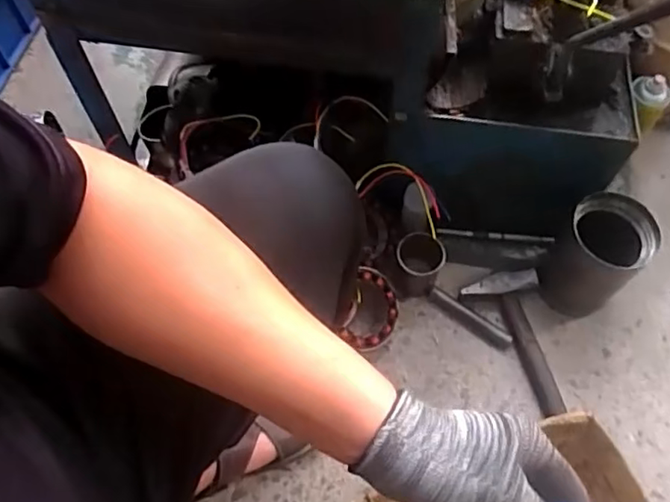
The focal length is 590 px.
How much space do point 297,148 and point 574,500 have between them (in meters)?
0.31

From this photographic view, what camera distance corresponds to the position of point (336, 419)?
354 mm

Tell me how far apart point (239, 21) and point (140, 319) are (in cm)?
40.8

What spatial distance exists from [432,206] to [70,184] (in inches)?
23.45

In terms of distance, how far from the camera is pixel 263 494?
0.78 m

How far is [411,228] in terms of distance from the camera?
89.4 centimetres

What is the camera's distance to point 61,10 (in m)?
0.68

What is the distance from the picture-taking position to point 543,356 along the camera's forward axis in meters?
0.85

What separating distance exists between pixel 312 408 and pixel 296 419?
15mm

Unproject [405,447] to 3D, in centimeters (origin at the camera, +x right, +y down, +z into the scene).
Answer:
(4.2, 11.4, 34.1)

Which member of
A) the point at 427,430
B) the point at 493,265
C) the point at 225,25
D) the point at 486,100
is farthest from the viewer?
the point at 493,265

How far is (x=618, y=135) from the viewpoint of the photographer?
736mm

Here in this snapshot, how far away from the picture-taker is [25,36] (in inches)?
44.07

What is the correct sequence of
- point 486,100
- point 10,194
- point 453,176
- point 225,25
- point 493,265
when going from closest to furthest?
point 10,194, point 225,25, point 486,100, point 453,176, point 493,265

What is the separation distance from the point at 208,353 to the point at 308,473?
1.612ft

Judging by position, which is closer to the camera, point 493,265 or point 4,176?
point 4,176

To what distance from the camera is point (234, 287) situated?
1.195 feet

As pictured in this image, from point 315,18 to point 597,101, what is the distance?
1.294 feet

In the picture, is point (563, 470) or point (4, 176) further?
point (563, 470)

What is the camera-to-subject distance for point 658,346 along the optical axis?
2.849 ft

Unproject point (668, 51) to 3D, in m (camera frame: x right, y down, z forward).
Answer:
(0.552, -0.330, 0.937)

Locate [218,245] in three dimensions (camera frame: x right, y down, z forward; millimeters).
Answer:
(-72, -4, 374)

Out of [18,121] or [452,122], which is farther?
[452,122]
